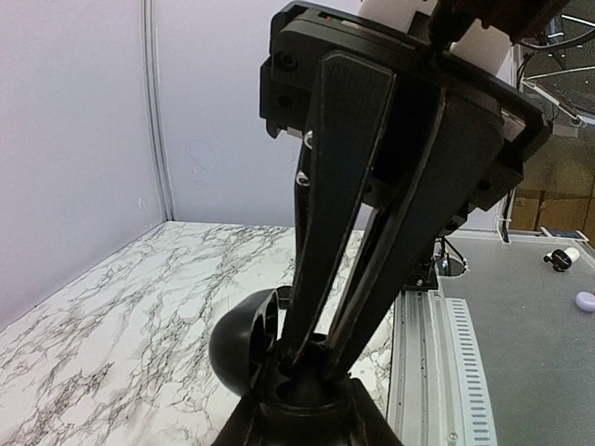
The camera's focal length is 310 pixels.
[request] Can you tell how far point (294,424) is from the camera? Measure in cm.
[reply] About 6.0 cm
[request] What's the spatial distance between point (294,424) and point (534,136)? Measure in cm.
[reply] About 11.2 cm
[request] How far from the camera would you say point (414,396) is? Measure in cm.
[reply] About 32.3 cm
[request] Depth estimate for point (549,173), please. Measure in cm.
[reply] About 197.5 cm
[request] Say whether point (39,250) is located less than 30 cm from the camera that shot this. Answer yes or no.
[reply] No
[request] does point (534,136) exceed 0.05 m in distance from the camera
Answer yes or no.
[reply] Yes
